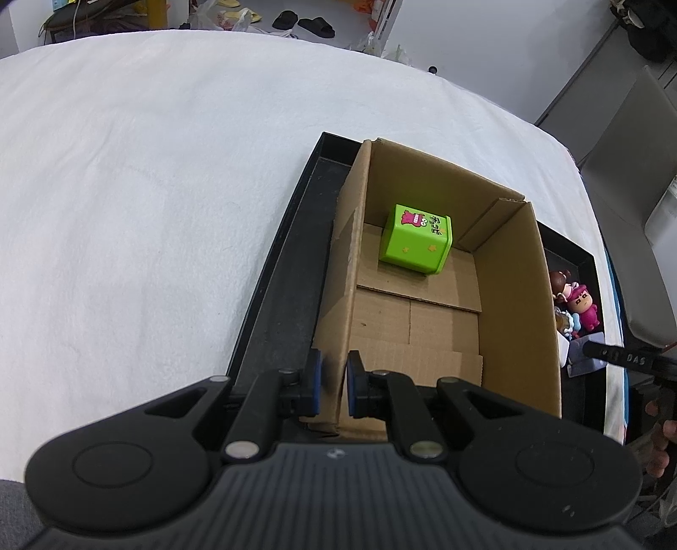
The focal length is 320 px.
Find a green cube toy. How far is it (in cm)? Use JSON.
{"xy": [414, 239], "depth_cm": 24.5}
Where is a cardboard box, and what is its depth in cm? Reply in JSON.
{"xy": [478, 321], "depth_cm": 27.7}
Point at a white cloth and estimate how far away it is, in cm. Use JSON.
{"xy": [153, 157], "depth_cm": 28.5}
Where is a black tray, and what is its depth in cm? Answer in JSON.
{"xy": [584, 394], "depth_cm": 28.8}
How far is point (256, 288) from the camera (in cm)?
23.4
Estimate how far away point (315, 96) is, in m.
0.38
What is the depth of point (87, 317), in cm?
20.5
